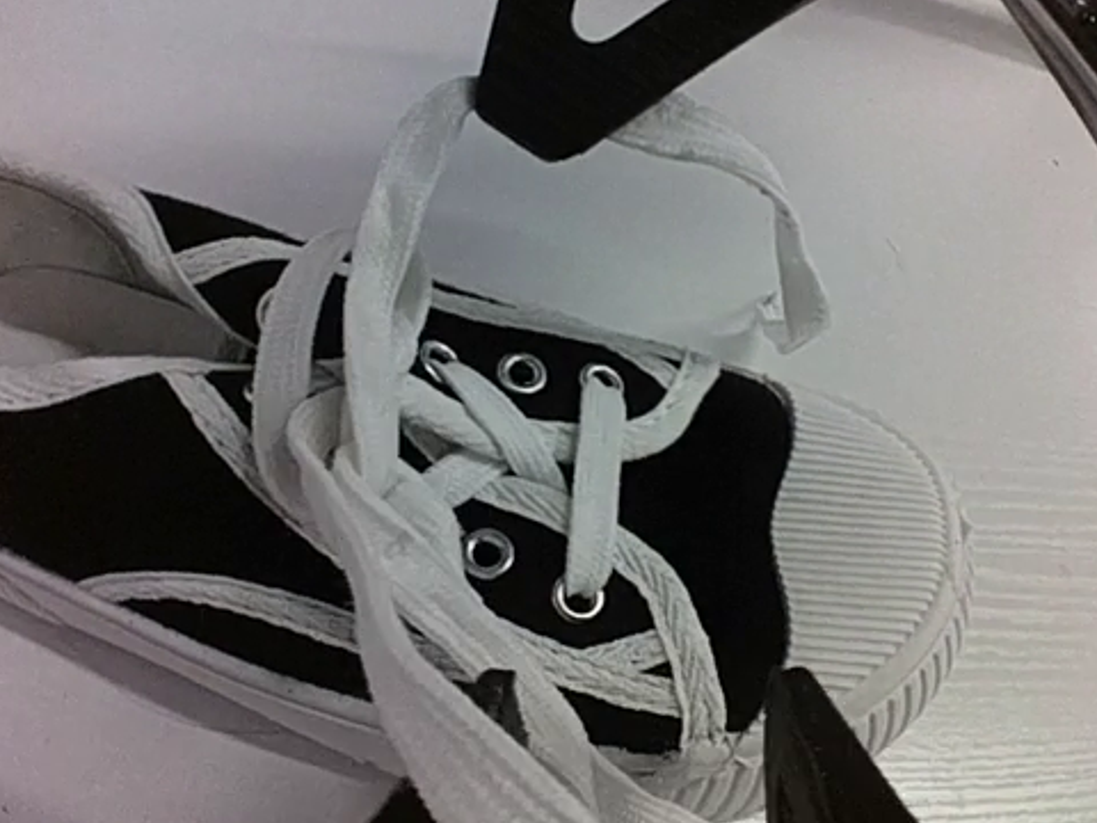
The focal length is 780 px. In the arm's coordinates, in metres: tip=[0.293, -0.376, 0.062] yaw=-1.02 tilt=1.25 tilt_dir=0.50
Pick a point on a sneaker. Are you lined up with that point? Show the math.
Sneaker: at (277, 478)
Spot straight below the gripper: (628, 742)
Gap right in the image ~ -0.055 m
Gap up in the image ~ 0.025 m
Image right, in the arm's axes = (cos(yaw), sin(yaw)) = (cos(-1.02), sin(-1.02)) = (0.523, -0.852)
Image up, in the arm's axes = (-sin(yaw), cos(yaw)) = (0.852, 0.523)
Move = gap right * image right + gap up * image up = -0.055 * (0.523, -0.852) + 0.025 * (0.852, 0.523) = (-0.007, 0.060) m
Target = tip + move = (0.293, -0.376) + (-0.007, 0.060) = (0.286, -0.316) m
Length of the move = sqrt((-0.007)**2 + 0.060**2) = 0.060 m
Lined up (within 0.02 m)? 0.060 >= 0.02, so no
